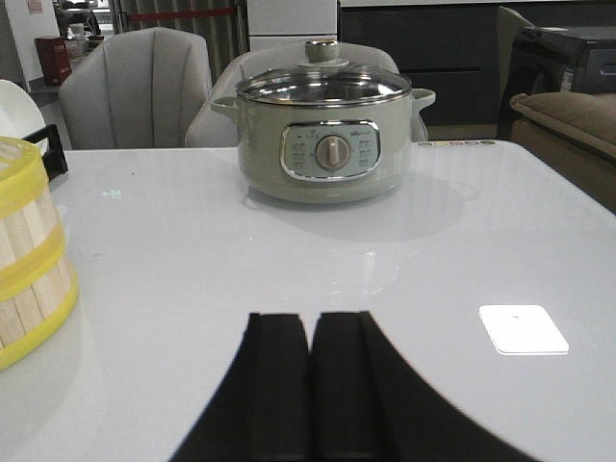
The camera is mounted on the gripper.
Say which is more distant from the camera: the point at column 164, row 275 or the point at column 165, row 196.
Answer: point at column 165, row 196
What distance is the point at column 470, row 397 from the camera at (cm)? Digits only.
Answer: 32.3
What's the range from the camera to the point at column 445, row 150 (cm)? Digits only.
Answer: 83.3
Between the point at column 139, row 296 and the point at column 574, row 376, which is at greater depth?
Answer: point at column 139, row 296
